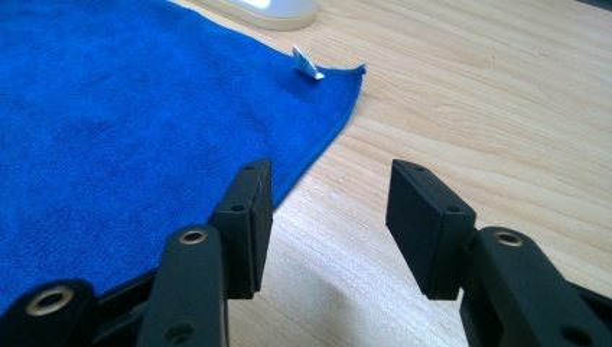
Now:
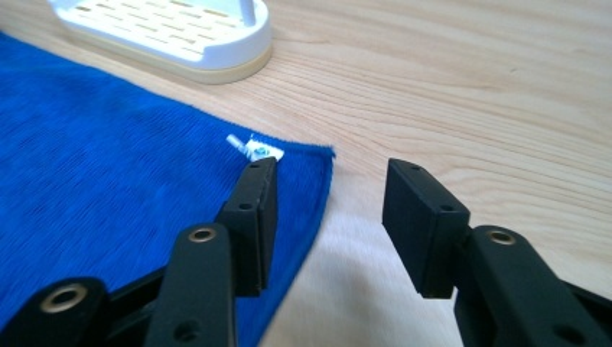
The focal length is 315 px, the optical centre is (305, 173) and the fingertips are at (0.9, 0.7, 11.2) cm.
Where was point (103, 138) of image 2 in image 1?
[188, 45]
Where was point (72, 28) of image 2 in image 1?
out of view
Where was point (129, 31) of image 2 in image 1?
out of view
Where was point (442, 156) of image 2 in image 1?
[436, 98]
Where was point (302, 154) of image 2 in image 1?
[338, 76]
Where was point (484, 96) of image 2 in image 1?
[470, 68]
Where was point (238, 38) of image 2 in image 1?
out of view
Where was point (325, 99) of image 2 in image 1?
[354, 52]
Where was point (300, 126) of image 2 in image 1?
[335, 64]
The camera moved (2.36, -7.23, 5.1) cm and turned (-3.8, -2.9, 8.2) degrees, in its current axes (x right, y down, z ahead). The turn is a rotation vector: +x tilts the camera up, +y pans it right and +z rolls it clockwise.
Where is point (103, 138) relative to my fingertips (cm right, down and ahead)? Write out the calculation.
Match in image 1: (188, 45)
Lens distortion: small
Corrected for the turn = (188, 45) rotated by (3.8, 2.9, -8.2) degrees = (184, 40)
Parallax in y = 40 - 138 = -98 px
Pixels from centre = 40 - 173 = -133 px
Depth = (focal length · move down - pixels from centre · move ahead) / parallax = (315 · (-7.23) - (-133) · 5.1) / (-98) = (-2277.45 - (-678.3)) / (-98) = -1599.15 / (-98) = 16.3 cm
Right of the camera = (x - centre x) · depth / focal length = (103 - 305) · 16.3 / 315 = -10.5 cm
Down from the camera = (y - centre y) · depth / focal length = (138 - 173) · 16.3 / 315 = -1.8 cm
From the fingertips = (right, down, depth) - fingertips = (-10.5, -1.8, 16.3) - (0.9, 0.7, 11.2) = (-11.4, -2.5, 5.1) cm
Between the fingers? no
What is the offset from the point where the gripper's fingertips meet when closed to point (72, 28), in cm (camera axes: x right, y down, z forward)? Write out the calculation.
Match in image 1: out of view, so can't triangulate
Depth ≈ 21.7 cm
Right of the camera ≈ -16.2 cm
Down from the camera ≈ -10.1 cm
From the fingertips = (right, down, depth) - fingertips = (-16.2, -10.1, 21.7) - (0.9, 0.7, 11.2) = (-17.1, -10.8, 10.5) cm
Between the fingers? no
